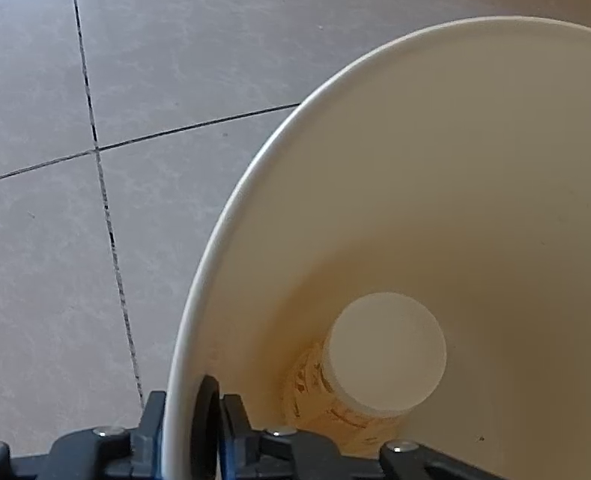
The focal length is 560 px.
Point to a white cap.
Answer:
(386, 355)

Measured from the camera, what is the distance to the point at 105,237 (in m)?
0.393

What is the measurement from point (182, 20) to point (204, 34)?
0.087ft

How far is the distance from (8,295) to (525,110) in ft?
1.171

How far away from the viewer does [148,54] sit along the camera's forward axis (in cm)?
46.0

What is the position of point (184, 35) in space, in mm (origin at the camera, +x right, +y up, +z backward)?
(-93, 184, -471)

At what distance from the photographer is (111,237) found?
0.395 m

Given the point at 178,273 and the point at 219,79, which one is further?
the point at 219,79

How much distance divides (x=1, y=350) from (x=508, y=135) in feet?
1.160

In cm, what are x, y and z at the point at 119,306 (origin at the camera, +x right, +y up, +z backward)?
(-12.3, -4.7, -37.9)

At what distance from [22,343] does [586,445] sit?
362mm

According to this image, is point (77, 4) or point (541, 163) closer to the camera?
point (541, 163)

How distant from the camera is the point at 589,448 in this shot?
223mm

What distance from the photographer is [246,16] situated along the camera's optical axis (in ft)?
1.589

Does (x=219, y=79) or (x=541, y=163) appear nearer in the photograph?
(x=541, y=163)

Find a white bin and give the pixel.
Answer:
(540,190)

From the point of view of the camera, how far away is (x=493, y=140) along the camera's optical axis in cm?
20.1

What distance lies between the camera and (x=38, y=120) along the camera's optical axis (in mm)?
427

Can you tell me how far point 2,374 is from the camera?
354mm
